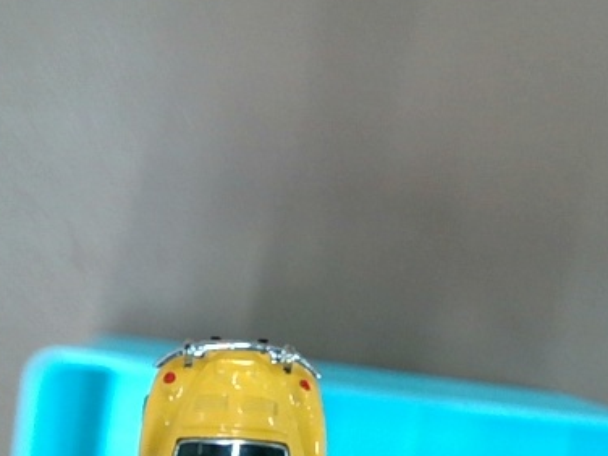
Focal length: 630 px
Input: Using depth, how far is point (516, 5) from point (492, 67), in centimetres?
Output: It's about 3.8 centimetres.
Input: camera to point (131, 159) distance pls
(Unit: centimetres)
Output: It's 33.7 centimetres away.
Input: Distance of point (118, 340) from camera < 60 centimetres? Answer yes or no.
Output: Yes.
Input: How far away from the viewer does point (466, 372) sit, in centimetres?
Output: Approximately 37.5 centimetres.
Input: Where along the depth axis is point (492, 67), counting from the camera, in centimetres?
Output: 37.9 centimetres or so.
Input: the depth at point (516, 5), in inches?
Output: 15.0 inches.
